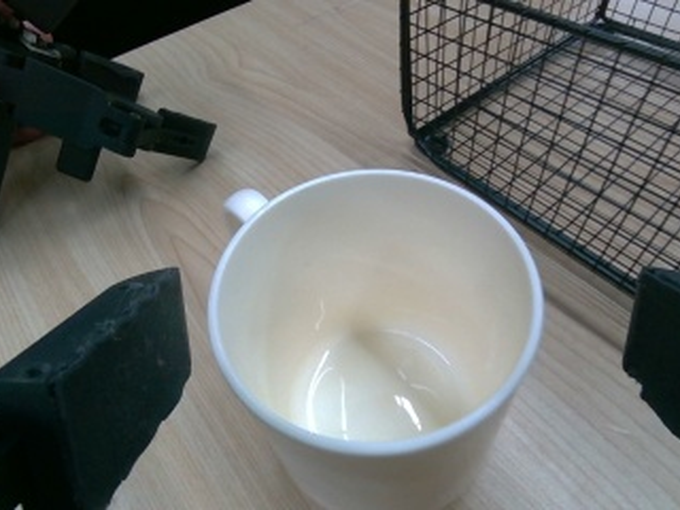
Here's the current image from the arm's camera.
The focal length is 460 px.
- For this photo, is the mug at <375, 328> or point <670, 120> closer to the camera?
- The mug at <375, 328>.
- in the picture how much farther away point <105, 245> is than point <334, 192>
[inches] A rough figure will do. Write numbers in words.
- Five inches.
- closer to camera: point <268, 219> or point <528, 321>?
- Point <528, 321>.
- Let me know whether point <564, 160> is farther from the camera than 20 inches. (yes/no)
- No.
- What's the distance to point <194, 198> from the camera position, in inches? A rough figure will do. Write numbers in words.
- Eleven inches.
